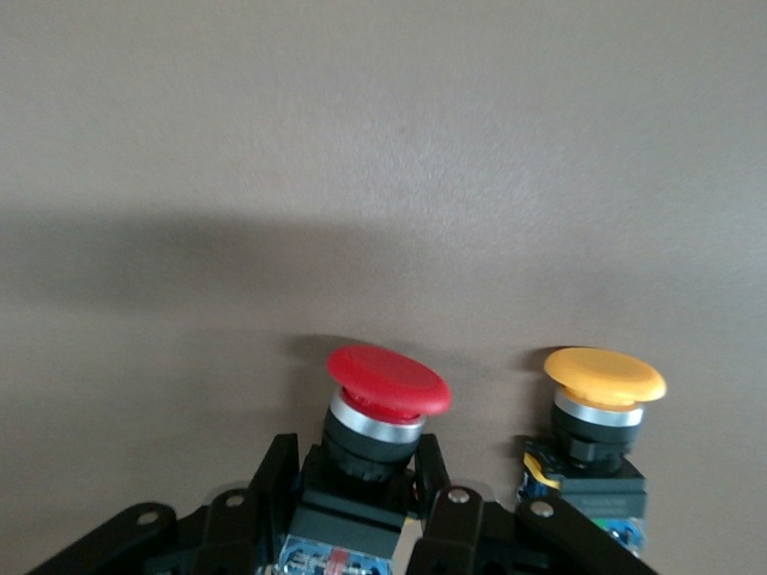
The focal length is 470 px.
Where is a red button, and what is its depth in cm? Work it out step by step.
Pixel: (387, 386)
Opposite edges: (327, 363), (447, 409)
Size in pixels = √((447 - 327)² + (409 - 363)²) = 129 px
Real size ≈ 3.6 cm
Distance = focal length · real size / size in pixels = 470 · 3.6 / 129 = 13.1 cm
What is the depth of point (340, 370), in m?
0.131
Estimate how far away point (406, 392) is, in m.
0.125
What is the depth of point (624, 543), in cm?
15.5
